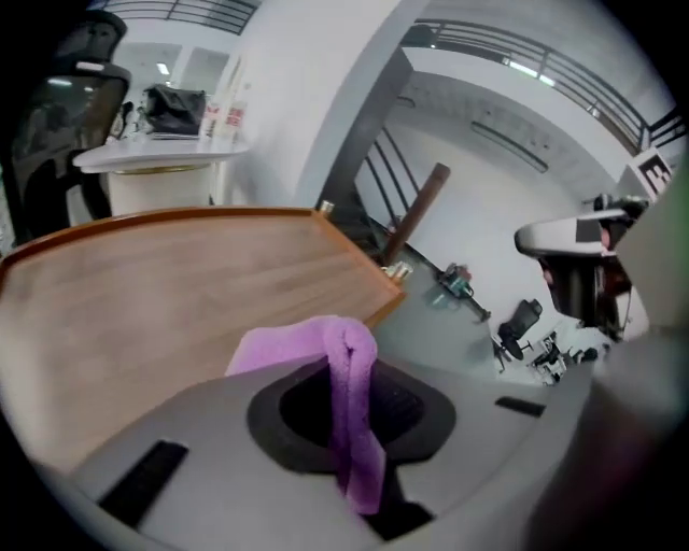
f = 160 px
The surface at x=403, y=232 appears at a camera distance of one hundred sixty-seven centimetres.
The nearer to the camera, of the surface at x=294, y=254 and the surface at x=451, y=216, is the surface at x=294, y=254.
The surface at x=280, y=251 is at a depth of twenty-three centimetres.
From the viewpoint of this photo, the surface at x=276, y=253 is twenty-three centimetres away.
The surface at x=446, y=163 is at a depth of two hundred fifteen centimetres.
